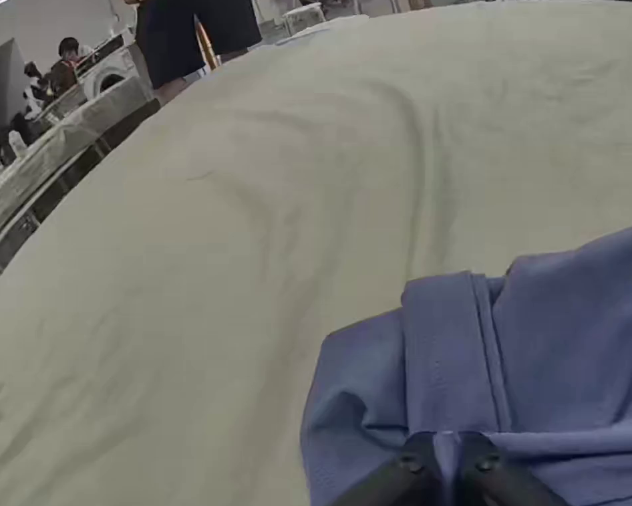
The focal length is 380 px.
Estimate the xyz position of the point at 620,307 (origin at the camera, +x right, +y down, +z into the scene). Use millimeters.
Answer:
(105, 19, 102)

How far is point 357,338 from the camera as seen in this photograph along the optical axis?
0.484ft

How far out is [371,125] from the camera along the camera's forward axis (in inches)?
13.49

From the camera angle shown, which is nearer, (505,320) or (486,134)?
(505,320)

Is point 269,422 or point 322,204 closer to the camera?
point 269,422

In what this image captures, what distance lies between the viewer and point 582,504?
78mm

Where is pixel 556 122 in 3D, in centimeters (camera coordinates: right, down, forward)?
(18.2, -10.9, 24.7)

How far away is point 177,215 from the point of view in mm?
361

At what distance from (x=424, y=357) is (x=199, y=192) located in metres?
0.314

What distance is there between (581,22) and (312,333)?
670 mm

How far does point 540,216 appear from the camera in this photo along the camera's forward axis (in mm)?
183

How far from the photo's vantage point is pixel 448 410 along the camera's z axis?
10.9cm

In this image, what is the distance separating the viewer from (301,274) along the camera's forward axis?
0.741 ft

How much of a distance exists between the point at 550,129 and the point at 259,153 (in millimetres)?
276

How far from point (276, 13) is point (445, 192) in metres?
7.089

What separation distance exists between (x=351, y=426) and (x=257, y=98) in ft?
1.805

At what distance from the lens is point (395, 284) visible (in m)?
0.192

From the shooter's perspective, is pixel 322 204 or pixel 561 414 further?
pixel 322 204

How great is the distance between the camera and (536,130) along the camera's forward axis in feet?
0.809

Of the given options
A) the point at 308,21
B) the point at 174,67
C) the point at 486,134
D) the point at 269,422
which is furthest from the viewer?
the point at 308,21

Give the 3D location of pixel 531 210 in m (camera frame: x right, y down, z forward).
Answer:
(0.119, -0.026, 0.189)

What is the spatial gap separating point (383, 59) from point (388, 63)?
0.089 feet

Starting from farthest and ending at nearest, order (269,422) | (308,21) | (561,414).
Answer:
(308,21) → (269,422) → (561,414)
